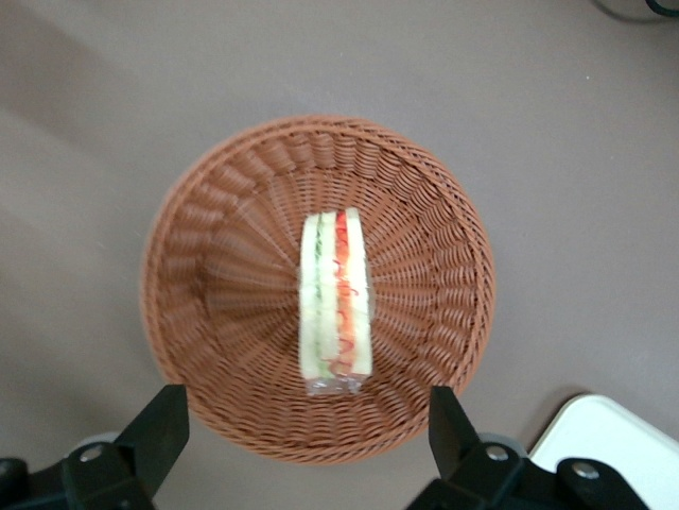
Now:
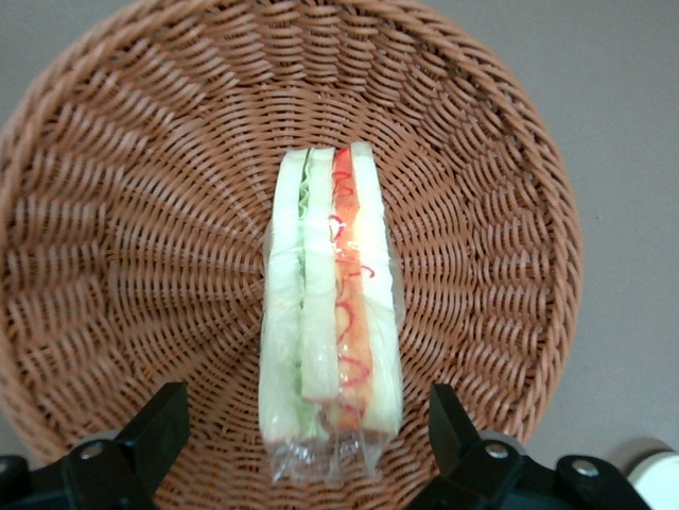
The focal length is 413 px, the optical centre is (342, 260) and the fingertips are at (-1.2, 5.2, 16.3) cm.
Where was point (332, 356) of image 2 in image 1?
[334, 339]
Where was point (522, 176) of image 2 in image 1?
[453, 222]
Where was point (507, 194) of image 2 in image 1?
[447, 232]
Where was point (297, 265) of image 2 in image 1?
[315, 291]
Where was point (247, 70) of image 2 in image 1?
[280, 168]
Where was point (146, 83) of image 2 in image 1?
[225, 186]
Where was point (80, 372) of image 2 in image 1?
[195, 355]
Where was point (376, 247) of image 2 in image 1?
[359, 277]
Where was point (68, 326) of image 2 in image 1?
[187, 328]
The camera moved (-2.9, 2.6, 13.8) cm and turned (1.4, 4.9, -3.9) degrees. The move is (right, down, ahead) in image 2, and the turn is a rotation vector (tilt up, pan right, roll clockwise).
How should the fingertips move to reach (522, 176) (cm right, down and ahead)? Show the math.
Match in image 1: (453, 222)
Lens distortion: small
With the camera's turn undone = (453, 222) rotated by (-1.4, -4.9, 3.9) degrees = (418, 239)
Shift in x = 418 − 522 = -104 px
Pixels from centre = 418 − 342 = 76 px
Depth = (focal length × move right − pixels from centre × move ahead) / shift = (413 × (-2.9) − 76 × 13.8) / (-104) = (-1197.7 − 1048.8) / (-104) = -2246.5 / (-104) = 21.6 cm
Right of the camera = (x − centre x) × depth / focal length = (522 − 342) × 21.6 / 413 = 9.4 cm
Down from the camera = (y − centre y) × depth / focal length = (176 − 260) × 21.6 / 413 = -4.4 cm
Offset = (right, down, depth) − fingertips = (9.4, -4.4, 21.6) − (-1.2, 5.2, 16.3) = (10.6, -9.6, 5.3) cm
Would the fingertips close on that exact spot? no
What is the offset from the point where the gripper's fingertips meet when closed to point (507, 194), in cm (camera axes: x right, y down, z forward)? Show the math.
Match in image 1: (447, 232)
Lens distortion: small
With the camera's turn undone = (447, 232) rotated by (-1.4, -4.9, 3.9) degrees = (411, 248)
Shift in x = 411 − 507 = -96 px
Pixels from centre = 411 − 342 = 69 px
Depth = (focal length × move right − pixels from centre × move ahead) / shift = (413 × (-2.9) − 69 × 13.8) / (-96) = (-1197.7 − 952.2) / (-96) = -2149.9 / (-96) = 22.4 cm
Right of the camera = (x − centre x) × depth / focal length = (507 − 342) × 22.4 / 413 = 8.9 cm
Down from the camera = (y − centre y) × depth / focal length = (194 − 260) × 22.4 / 413 = -3.6 cm
Offset = (right, down, depth) − fingertips = (8.9, -3.6, 22.4) − (-1.2, 5.2, 16.3) = (10.1, -8.8, 6.1) cm
Would the fingertips close on that exact spot? no
